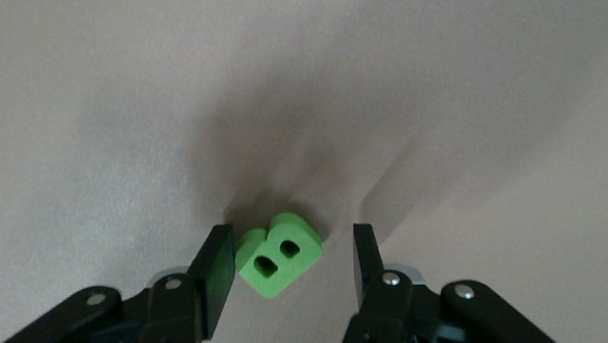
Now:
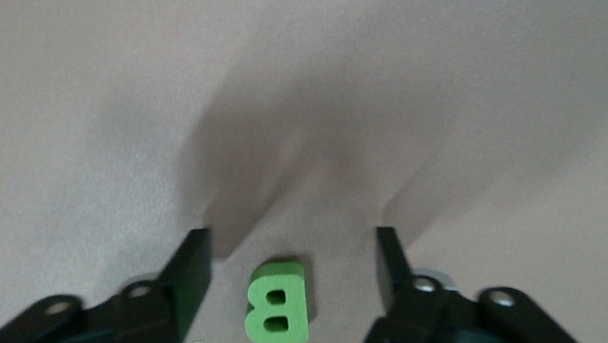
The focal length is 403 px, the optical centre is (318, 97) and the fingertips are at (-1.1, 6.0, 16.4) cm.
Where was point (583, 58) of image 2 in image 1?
[529, 53]
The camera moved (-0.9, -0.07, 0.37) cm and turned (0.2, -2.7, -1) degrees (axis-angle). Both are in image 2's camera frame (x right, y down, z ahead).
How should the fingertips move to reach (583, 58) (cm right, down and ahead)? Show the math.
In image 1: (529, 53)
Lens distortion: small
With the camera's turn undone = (529, 53) rotated by (-0.2, 2.7, 1) degrees = (554, 57)
Parallax in x = 554 − 583 = -29 px
Pixels from centre = 554 − 318 = 236 px
Depth = (focal length × move right − pixels from centre × move ahead) / parallax = (403 × (-0.9) − 236 × 0.37) / (-29) = (-362.7 − 87.32) / (-29) = -450.02 / (-29) = 15.5 cm
Right of the camera = (x − centre x) × depth / focal length = (583 − 318) × 15.5 / 403 = 10.2 cm
Down from the camera = (y − centre y) × depth / focal length = (58 − 97) × 15.5 / 403 = -1.5 cm
From the fingertips = (right, down, depth) − fingertips = (10.2, -1.5, 15.5) − (-1.1, 6.0, 16.4) = (11.3, -7.5, -0.9) cm
Between the fingers? no
